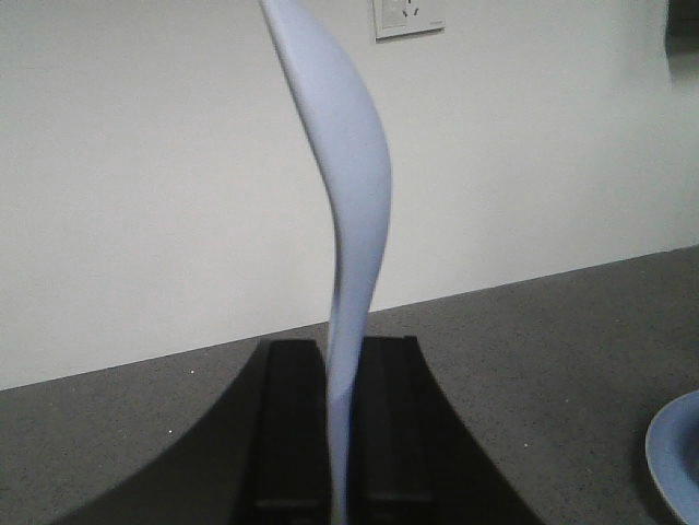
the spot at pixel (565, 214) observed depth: 30 in
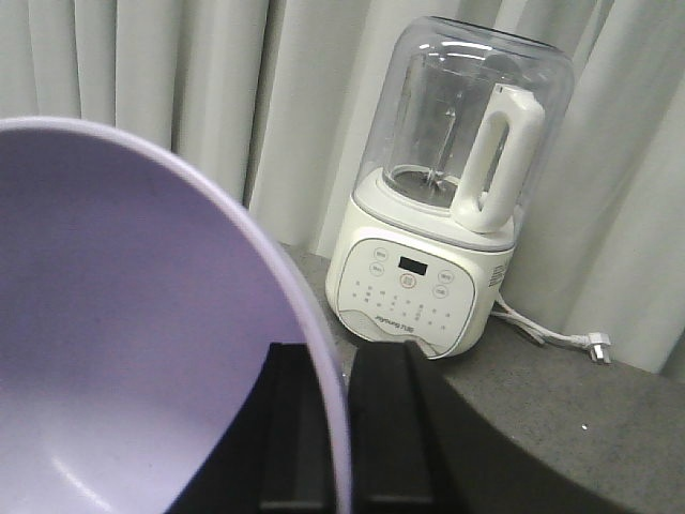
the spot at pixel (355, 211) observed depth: 23 in
